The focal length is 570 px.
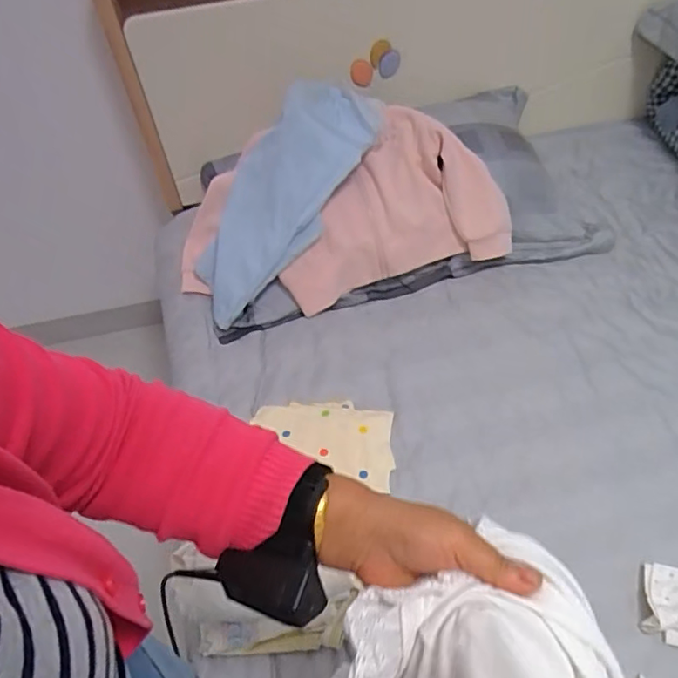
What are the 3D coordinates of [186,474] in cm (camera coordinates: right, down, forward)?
(-10.5, 9.3, 38.9)

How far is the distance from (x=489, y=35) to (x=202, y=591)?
1.292 meters

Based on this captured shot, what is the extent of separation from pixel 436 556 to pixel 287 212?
0.744 meters

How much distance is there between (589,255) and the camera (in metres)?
1.102

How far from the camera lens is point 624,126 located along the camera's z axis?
135.6cm

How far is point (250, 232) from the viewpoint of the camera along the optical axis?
40.54 inches

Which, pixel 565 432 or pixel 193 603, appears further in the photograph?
pixel 565 432

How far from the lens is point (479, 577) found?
14.01 inches

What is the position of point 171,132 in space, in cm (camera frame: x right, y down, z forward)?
(-36.6, -45.1, 123.6)

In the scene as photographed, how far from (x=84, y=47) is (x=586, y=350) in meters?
1.105

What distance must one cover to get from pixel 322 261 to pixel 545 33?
0.810m

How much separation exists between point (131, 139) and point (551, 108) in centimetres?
104.4

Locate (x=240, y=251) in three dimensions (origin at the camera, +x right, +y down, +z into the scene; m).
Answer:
(-0.183, -0.162, 1.048)

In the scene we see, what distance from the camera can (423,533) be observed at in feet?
1.184

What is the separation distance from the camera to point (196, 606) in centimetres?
68.7

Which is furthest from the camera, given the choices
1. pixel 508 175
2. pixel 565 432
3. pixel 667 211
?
pixel 667 211

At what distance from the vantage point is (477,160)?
1032mm

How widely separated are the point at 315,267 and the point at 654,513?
650mm

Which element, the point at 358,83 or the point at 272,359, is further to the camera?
the point at 358,83

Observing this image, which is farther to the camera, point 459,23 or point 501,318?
point 459,23

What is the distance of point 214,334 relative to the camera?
3.482ft

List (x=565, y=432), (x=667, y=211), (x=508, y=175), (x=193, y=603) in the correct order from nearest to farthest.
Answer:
(x=193, y=603) → (x=565, y=432) → (x=508, y=175) → (x=667, y=211)

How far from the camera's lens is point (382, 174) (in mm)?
1042
